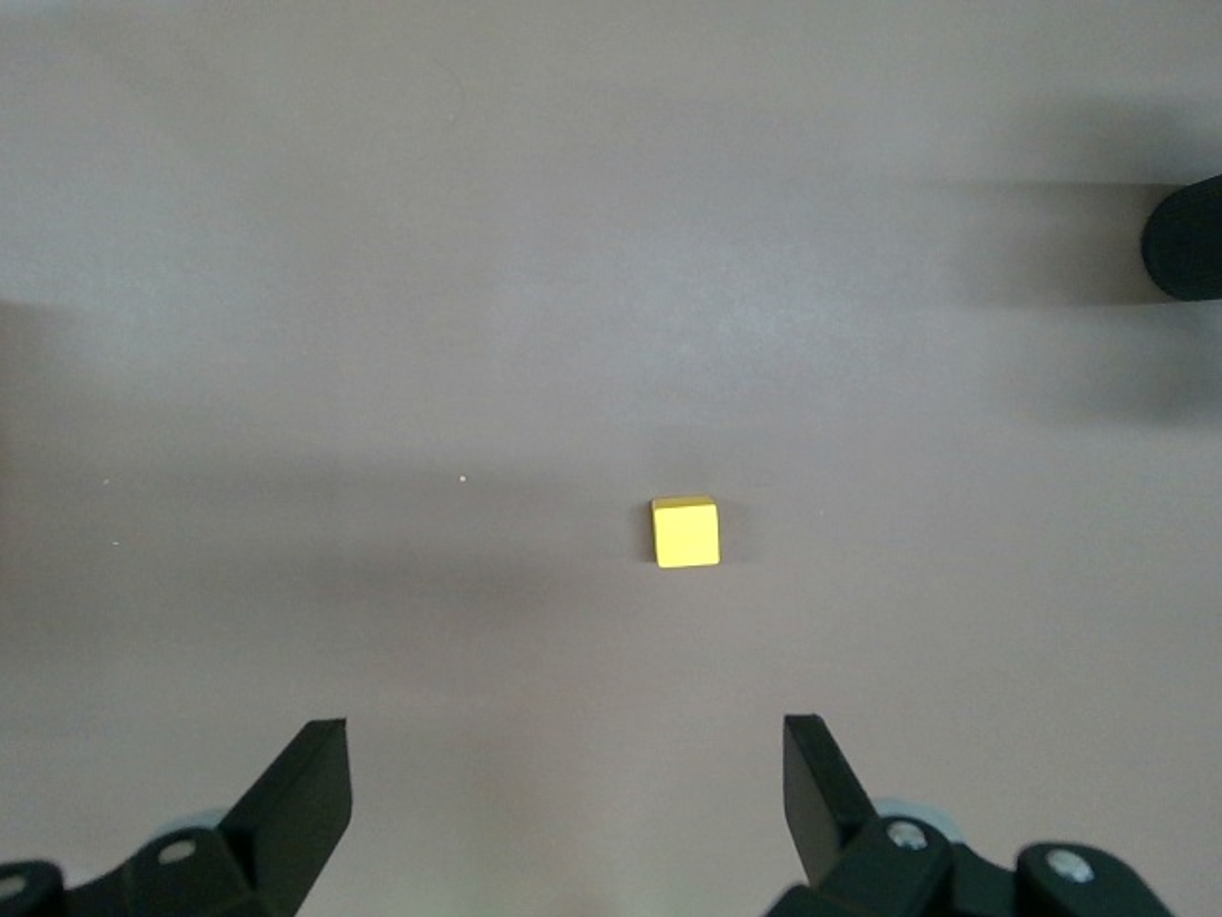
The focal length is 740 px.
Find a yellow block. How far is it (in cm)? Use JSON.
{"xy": [684, 535], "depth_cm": 59.5}
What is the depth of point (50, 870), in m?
0.100
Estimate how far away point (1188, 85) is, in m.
0.595
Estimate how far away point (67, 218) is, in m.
0.615
